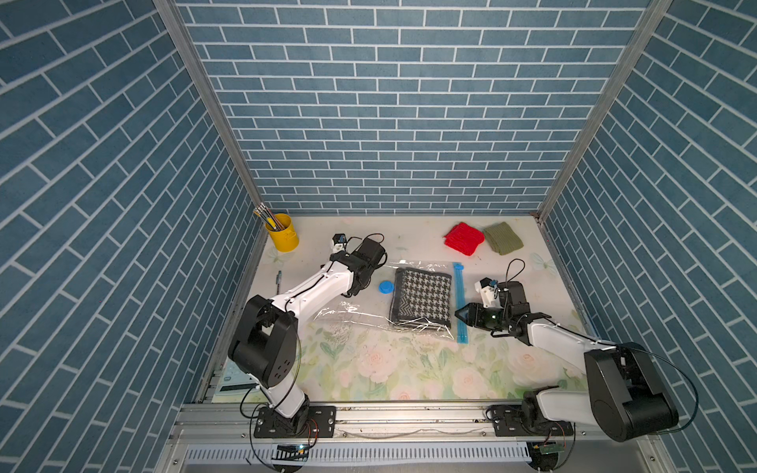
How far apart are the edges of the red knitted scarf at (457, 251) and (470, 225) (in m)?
0.12
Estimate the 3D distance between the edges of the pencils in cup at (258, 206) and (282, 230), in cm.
11.6
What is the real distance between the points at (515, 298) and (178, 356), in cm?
88.5
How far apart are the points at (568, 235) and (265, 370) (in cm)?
110.6
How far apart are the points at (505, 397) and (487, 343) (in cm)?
15.0
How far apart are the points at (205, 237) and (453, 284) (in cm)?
79.9
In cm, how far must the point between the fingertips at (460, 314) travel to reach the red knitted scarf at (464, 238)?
31.4
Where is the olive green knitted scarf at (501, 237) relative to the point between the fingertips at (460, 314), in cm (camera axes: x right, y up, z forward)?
20.0, 24.5, 19.4
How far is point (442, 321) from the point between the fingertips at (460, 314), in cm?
6.3
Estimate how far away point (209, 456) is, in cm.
70.7
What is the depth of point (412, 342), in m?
0.89
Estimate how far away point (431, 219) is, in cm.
123.3
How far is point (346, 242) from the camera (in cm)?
79.8
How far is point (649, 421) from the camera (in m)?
0.42
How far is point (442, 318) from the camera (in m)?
0.89
